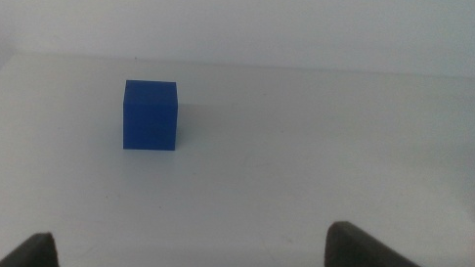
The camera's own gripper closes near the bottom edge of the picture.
The lateral move that lines the hand up with the blue cube at 151,116 is 32 mm to the left.
The remaining forward travel before the fingers are even with the blue cube at 151,116 is 296 mm.
